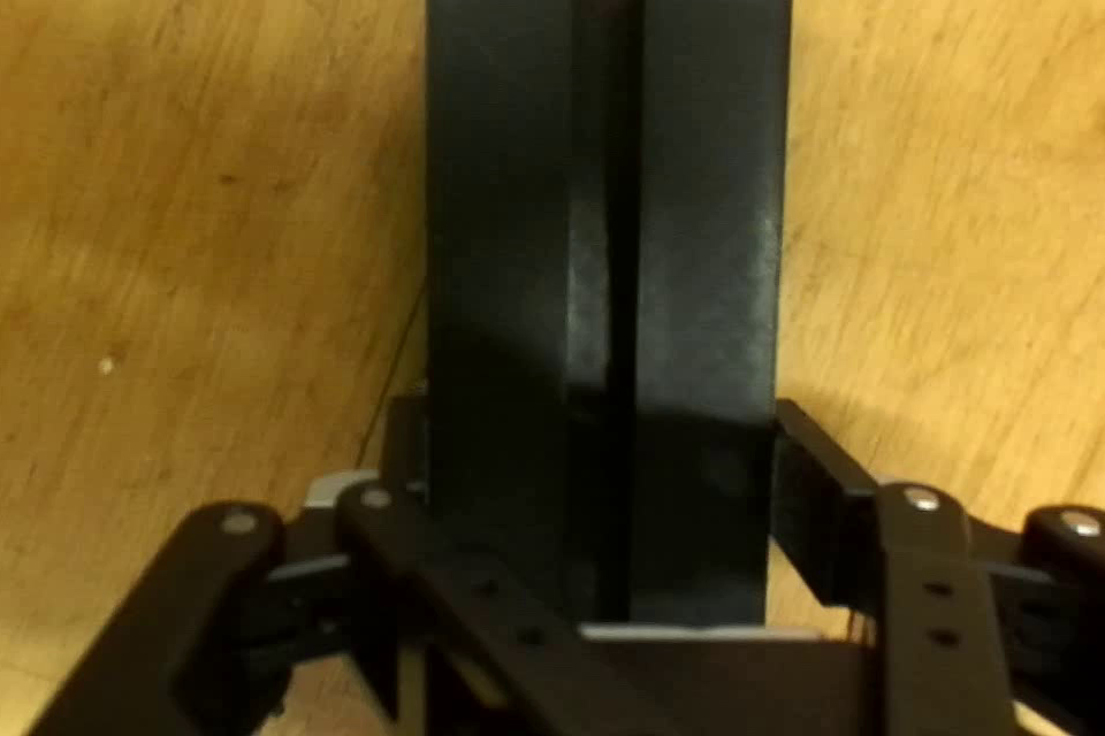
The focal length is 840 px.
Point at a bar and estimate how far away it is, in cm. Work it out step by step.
Position in the image: (677, 251)
Edges: (638, 268), (780, 270)
Apparent size = sqrt((780 - 638)^2 + (270 - 268)^2) = 142 px
Real size ≈ 2.5 cm
Depth = focal length * real size / apparent size = 840 * 2.5 / 142 = 14.8 cm
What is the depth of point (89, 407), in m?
0.170
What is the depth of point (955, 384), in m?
0.176
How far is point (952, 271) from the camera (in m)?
0.174
